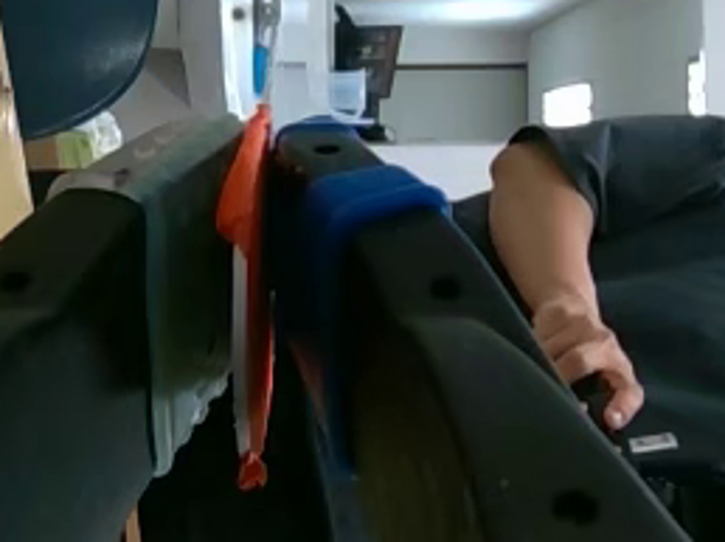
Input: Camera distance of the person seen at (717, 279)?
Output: 107.8cm
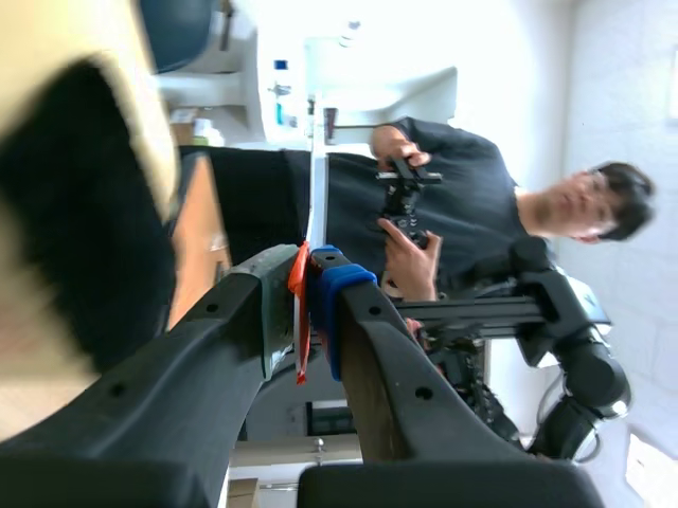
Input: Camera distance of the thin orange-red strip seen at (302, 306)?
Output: 11.0cm
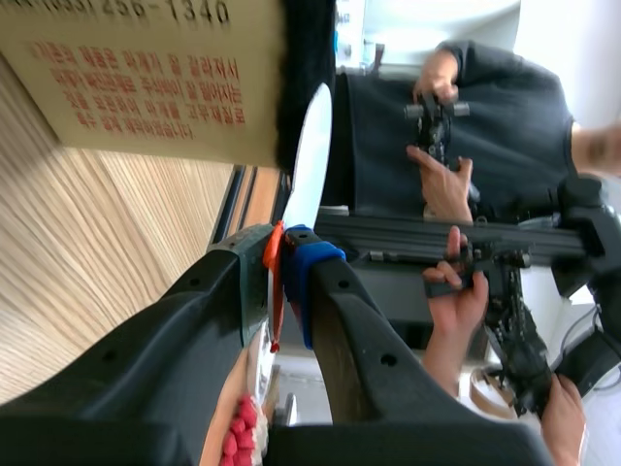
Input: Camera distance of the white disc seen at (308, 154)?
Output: 14.7cm
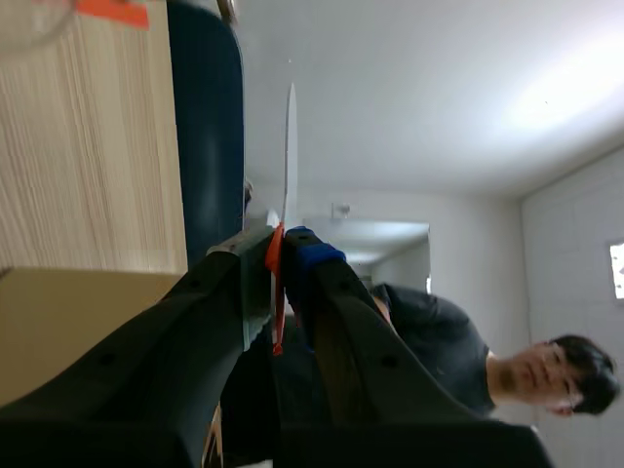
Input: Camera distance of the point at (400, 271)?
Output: 323.0cm
